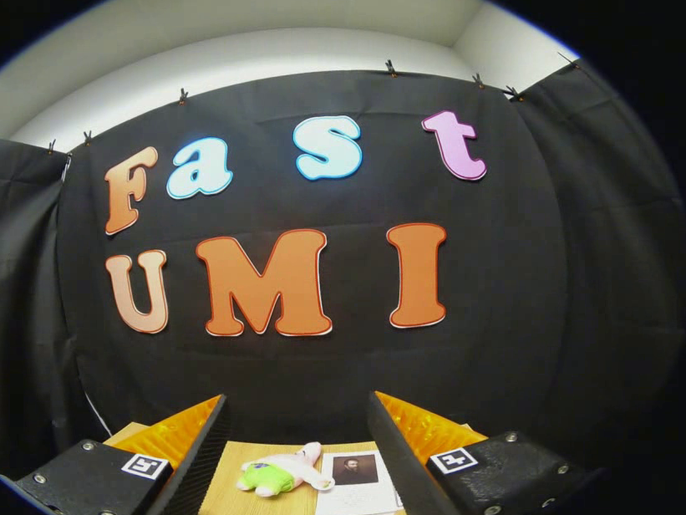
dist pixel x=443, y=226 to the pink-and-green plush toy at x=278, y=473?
Approx. 29.9 inches.
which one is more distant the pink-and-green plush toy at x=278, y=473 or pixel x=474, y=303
Pixel x=474, y=303.
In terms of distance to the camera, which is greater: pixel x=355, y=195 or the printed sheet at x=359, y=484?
Pixel x=355, y=195.
